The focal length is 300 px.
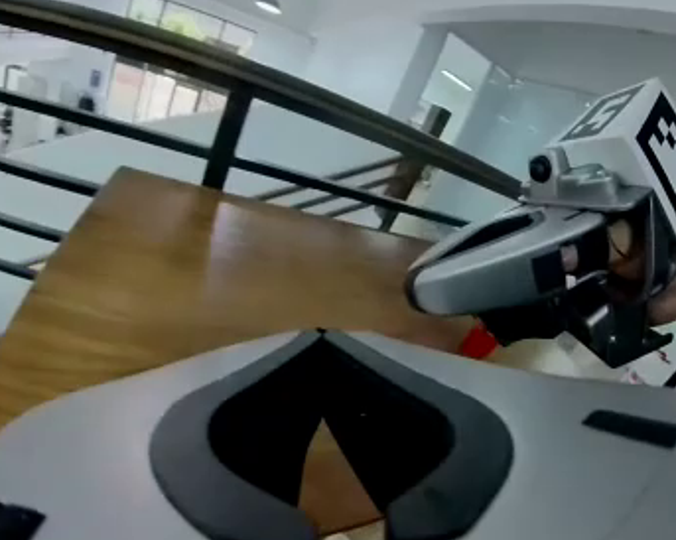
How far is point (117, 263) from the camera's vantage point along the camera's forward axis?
1.075ft

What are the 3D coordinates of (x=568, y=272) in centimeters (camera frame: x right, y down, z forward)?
(11.4, 0.7, 13.2)

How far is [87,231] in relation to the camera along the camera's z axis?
0.33 m

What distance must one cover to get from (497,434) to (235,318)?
0.35m

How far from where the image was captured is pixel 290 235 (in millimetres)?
585

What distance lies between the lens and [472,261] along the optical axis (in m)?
0.14

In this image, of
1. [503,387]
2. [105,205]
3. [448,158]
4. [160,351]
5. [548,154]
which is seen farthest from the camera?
[448,158]

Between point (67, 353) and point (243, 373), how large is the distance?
0.27 m

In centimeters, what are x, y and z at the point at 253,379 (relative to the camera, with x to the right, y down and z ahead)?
(-2.0, 2.7, 7.3)

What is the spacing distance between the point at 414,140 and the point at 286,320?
1.872 ft

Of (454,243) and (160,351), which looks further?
(160,351)

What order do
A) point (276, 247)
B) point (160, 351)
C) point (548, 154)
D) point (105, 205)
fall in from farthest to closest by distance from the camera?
1. point (276, 247)
2. point (105, 205)
3. point (160, 351)
4. point (548, 154)

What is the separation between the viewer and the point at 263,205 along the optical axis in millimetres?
627

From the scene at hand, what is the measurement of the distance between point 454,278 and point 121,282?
35.4cm

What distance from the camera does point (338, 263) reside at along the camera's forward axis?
0.58 metres

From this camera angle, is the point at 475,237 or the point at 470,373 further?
the point at 475,237

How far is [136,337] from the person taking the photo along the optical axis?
277 mm

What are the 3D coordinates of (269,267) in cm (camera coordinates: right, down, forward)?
(-11.1, -0.3, 48.0)

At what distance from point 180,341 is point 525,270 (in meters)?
0.32

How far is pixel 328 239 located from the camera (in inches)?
25.25

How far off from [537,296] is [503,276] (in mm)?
22

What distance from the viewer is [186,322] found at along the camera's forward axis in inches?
12.83

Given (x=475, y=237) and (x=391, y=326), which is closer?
(x=475, y=237)
